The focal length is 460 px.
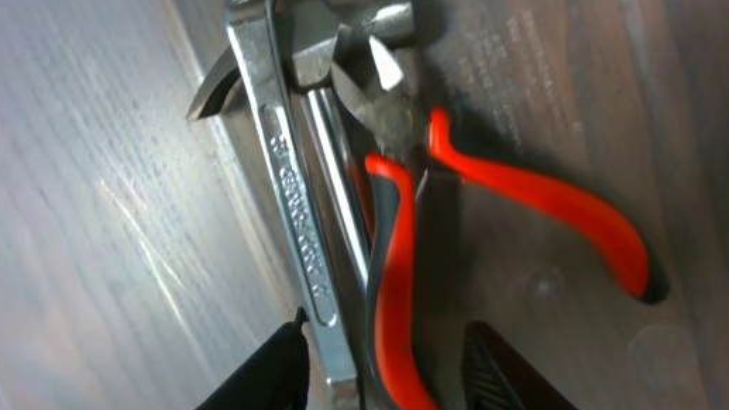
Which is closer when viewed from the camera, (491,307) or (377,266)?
(377,266)

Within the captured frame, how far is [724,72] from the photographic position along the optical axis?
0.124m

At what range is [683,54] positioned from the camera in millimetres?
124

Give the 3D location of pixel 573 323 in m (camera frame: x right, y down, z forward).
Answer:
(0.067, 0.038, 0.145)

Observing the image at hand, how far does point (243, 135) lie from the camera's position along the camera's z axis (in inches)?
5.75

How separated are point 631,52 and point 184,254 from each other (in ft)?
0.503

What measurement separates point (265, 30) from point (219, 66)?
2.2 centimetres

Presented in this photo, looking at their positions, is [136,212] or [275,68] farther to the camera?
[136,212]

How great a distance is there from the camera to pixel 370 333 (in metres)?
0.123

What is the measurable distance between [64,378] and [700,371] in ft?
0.726

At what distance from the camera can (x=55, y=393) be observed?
6.95 inches

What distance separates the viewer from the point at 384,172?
114 millimetres

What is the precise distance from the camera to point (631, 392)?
147 mm

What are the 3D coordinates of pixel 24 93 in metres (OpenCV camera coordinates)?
(-0.112, -0.037, 0.153)

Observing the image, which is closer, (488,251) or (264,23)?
(264,23)

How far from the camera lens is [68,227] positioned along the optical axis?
16.1 cm

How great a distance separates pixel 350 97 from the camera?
0.119m

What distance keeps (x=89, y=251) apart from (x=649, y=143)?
0.185 meters

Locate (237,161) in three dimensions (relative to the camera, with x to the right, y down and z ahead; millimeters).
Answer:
(-40, -14, 148)

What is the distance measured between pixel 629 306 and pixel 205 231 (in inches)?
5.48

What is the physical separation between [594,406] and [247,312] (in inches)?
4.74
